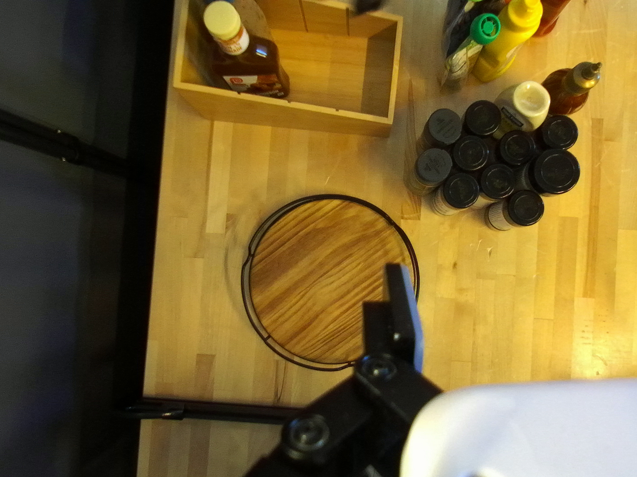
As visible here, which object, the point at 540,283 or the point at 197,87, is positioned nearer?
the point at 197,87

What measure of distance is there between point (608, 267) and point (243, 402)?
1.837ft

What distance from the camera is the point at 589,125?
0.650 meters

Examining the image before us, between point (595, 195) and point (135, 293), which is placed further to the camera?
point (135, 293)

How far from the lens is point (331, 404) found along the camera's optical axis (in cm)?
10.2

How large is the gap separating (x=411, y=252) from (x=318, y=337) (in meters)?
0.176

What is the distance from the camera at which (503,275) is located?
0.652m

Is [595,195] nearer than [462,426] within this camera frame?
No

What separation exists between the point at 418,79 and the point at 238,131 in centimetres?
27.4

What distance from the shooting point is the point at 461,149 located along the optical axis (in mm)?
556

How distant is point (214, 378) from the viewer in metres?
0.678

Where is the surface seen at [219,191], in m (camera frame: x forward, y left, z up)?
(0.690, 0.144, 0.069)

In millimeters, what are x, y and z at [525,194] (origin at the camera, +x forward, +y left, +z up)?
(549, -251, 53)

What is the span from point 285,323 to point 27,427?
0.389 metres

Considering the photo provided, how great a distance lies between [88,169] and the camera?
785 mm

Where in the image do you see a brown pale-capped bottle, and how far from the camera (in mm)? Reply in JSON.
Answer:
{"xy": [255, 66], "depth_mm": 555}

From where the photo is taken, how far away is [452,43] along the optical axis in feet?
2.010

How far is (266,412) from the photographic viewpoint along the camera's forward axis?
0.655 m
